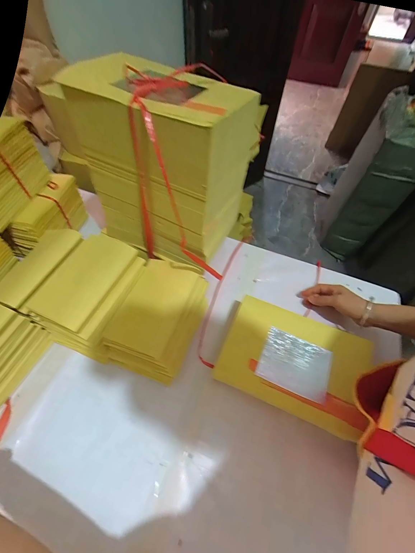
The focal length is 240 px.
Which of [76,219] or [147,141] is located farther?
[76,219]

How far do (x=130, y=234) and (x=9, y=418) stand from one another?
0.37 m

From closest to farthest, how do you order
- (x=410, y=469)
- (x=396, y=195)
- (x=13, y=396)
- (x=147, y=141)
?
(x=410, y=469)
(x=147, y=141)
(x=13, y=396)
(x=396, y=195)

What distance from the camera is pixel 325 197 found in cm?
218.1

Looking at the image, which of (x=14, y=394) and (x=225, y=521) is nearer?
(x=225, y=521)

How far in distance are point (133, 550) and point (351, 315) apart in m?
0.47

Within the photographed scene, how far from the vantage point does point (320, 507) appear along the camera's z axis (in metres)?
0.35

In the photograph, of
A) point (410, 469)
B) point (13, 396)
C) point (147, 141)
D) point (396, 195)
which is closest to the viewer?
point (410, 469)

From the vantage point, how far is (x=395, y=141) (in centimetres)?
108.8

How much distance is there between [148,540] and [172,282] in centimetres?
34.3

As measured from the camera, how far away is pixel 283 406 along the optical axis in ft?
1.24

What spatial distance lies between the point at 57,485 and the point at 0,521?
0.424ft

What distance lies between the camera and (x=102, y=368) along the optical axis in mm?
437

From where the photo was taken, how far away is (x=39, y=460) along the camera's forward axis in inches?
14.12

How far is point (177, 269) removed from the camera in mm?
423

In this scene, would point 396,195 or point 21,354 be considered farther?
point 396,195

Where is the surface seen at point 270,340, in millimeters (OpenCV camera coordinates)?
(109, 111, 419)

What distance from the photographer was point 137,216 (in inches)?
17.72

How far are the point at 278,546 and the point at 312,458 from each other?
0.12 metres

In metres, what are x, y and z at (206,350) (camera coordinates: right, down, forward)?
(-0.001, 0.136, 0.446)

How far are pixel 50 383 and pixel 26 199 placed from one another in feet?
1.15

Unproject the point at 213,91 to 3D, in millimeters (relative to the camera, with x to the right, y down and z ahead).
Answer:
(10, -297, 391)

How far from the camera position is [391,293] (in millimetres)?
542
